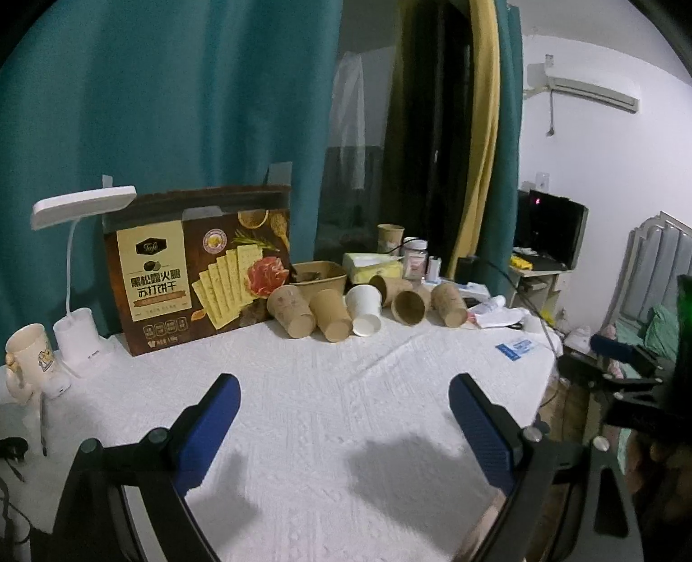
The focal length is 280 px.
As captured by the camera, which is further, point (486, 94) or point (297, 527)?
point (486, 94)

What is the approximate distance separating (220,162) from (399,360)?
52.6cm

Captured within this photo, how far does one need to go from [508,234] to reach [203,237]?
1.154 meters

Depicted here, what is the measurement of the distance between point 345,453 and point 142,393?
0.296 m

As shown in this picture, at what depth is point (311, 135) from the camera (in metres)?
0.527

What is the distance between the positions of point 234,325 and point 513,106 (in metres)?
1.358

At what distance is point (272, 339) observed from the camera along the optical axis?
47.4cm

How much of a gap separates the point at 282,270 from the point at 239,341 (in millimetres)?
157

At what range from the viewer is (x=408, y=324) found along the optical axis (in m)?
0.555

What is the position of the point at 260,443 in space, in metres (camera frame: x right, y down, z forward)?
(-0.099, 0.186, 0.270)

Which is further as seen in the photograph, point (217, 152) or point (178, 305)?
point (217, 152)

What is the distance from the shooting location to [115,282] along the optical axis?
31.9cm

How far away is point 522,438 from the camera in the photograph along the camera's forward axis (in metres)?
0.062

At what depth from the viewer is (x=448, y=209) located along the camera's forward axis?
1180 millimetres

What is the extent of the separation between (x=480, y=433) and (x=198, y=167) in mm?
583

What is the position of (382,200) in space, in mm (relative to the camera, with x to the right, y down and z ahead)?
(190, -418, 1397)

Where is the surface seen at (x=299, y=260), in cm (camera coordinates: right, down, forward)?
(-11.4, -5.0, 68.1)

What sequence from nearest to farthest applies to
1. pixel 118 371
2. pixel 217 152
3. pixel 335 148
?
1. pixel 118 371
2. pixel 217 152
3. pixel 335 148

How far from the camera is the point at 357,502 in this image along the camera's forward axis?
0.211 metres

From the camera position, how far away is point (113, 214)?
0.955ft

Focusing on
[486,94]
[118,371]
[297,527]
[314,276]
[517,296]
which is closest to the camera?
[297,527]

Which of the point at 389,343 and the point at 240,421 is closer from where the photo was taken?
the point at 240,421

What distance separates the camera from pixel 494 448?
6.6 cm
